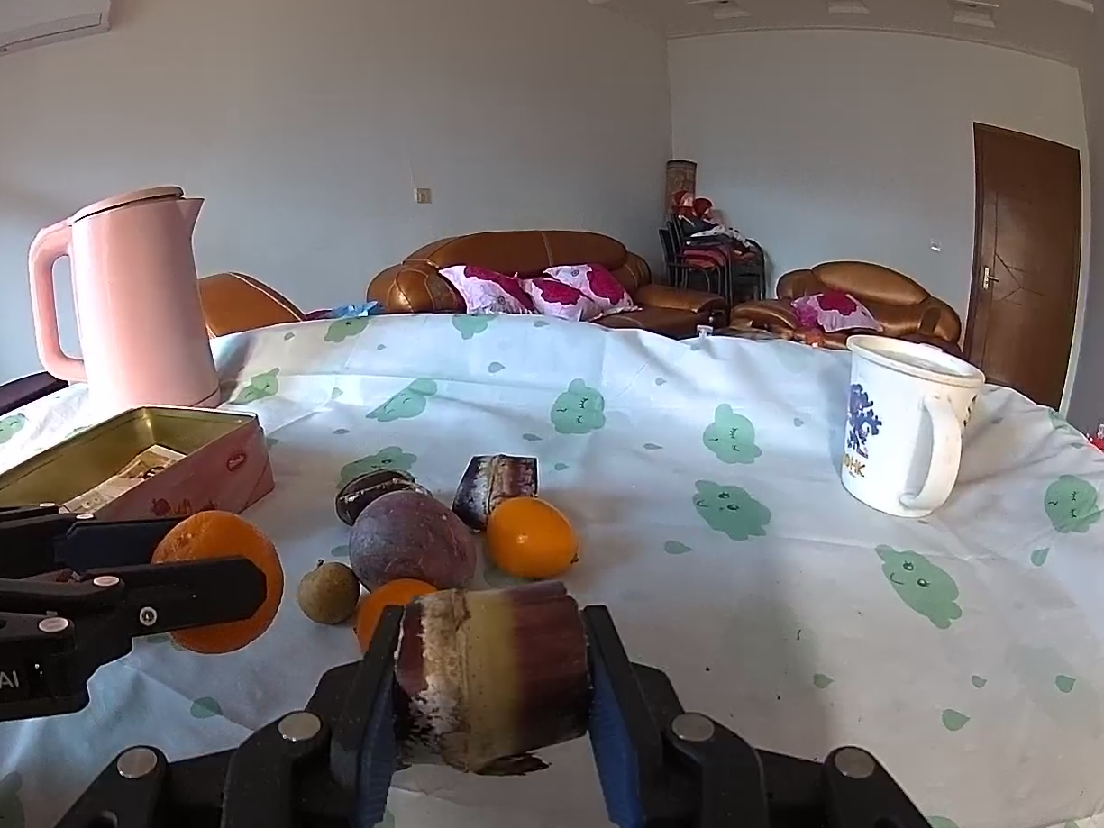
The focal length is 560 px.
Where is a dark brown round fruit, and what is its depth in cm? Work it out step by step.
Position in the image: (406, 534)
Edges: (349, 541), (472, 539)
Apparent size = √((472 − 349)² + (541 − 539)²) = 123 px
True size ≈ 4.9 cm
Depth = focal length × true size ÷ apparent size = 560 × 4.9 ÷ 123 = 22.3 cm
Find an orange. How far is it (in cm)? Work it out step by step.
Position in the image: (531, 539)
Edges: (486, 537), (576, 537)
Apparent size = 576 − 486 = 90 px
True size ≈ 4.0 cm
Depth = focal length × true size ÷ apparent size = 560 × 4.0 ÷ 90 = 24.9 cm
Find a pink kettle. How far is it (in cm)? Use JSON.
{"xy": [131, 246], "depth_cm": 38.8}
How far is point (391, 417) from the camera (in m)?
0.452
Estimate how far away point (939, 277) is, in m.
2.736
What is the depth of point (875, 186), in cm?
285.8
